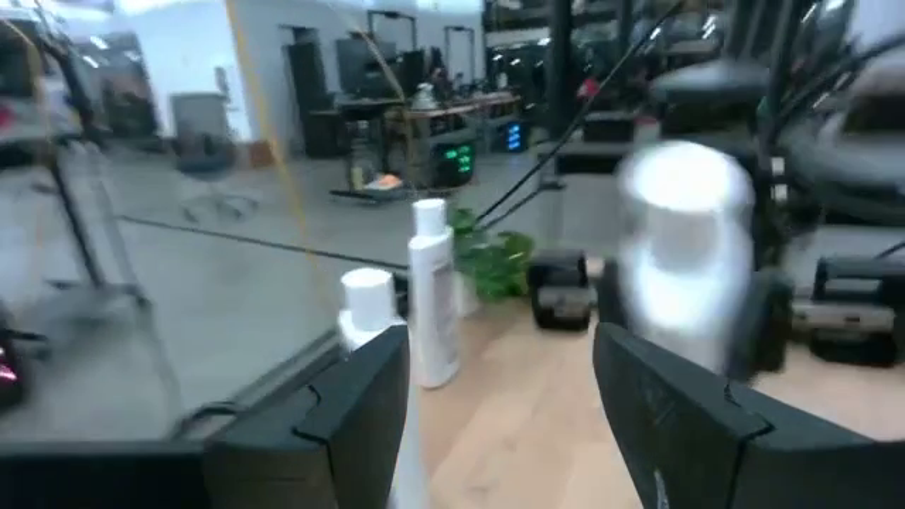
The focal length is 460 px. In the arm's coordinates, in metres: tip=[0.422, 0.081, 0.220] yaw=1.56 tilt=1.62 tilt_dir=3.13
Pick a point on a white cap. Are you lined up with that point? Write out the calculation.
White cap: at (369, 291)
Spot straight below the gripper: below the image
Offset right in the image ≈ -0.060 m
Offset up in the image ≈ 0.140 m
Image right, in the arm's axes = (cos(yaw), sin(yaw)) = (cos(1.56), sin(1.56)) = (0.011, 1.000)
Image up, in the arm's axes = (-sin(yaw), cos(yaw)) = (-1.000, 0.011)
Move = offset right × image right + offset up × image up = -0.060 × (0.011, 1.000) + 0.140 × (-1.000, 0.011) = (-0.141, -0.058) m
Target = tip + move = (0.422, 0.081) + (-0.141, -0.058) = (0.281, 0.023) m
Length of the move = √((-0.141)² + (-0.058)²) = 0.152 m
Lined up (within 0.02 m)? 0.152 ≥ 0.02, so no
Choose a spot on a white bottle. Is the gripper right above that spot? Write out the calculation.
White bottle: at (431, 277)
Spot straight below the gripper: below the image
Offset right in the image ≈ -0.035 m
Offset up in the image ≈ 0.292 m
Image right, in the arm's axes = (cos(yaw), sin(yaw)) = (cos(1.56), sin(1.56)) = (0.011, 1.000)
Image up, in the arm's axes = (-sin(yaw), cos(yaw)) = (-1.000, 0.011)
Move = offset right × image right + offset up × image up = -0.035 × (0.011, 1.000) + 0.292 × (-1.000, 0.011) = (-0.292, -0.032) m
Target = tip + move = (0.422, 0.081) + (-0.292, -0.032) = (0.130, 0.049) m
Length of the move = √((-0.292)² + (-0.032)²) = 0.294 m
Lined up (within 0.02 m)? 0.294 ≥ 0.02, so no
